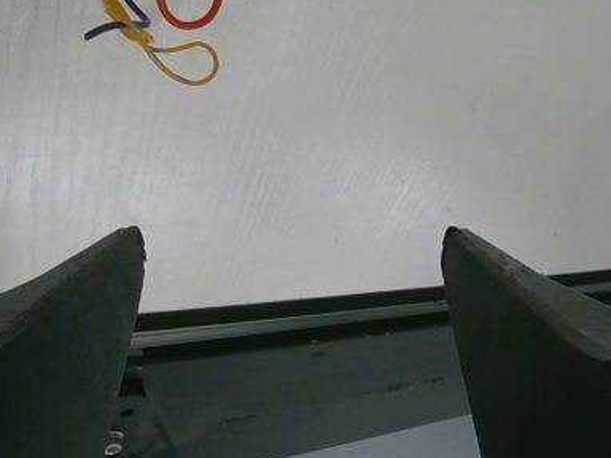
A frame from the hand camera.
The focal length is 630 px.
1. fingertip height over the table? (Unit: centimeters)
I'd estimate 9.4 cm.
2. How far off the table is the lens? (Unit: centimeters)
The camera is at 18.7 cm.
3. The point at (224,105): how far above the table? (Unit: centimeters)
Its height is 0.0 cm.
